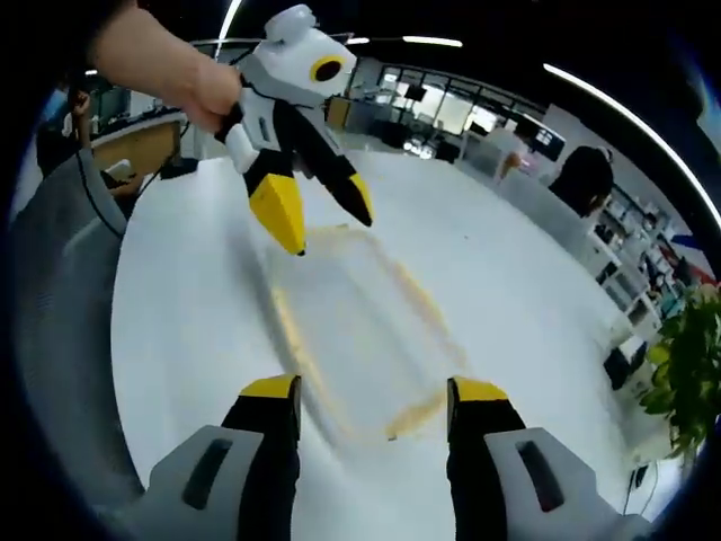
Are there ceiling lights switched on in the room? Yes, several are on
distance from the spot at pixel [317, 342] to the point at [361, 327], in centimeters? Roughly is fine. 5 centimetres
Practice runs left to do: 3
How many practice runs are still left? 3 practice runs
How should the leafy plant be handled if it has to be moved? Support it from its base and avoid pulling on the leaves.
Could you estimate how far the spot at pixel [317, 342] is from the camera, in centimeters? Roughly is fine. 21 centimetres
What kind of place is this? An office with a white table
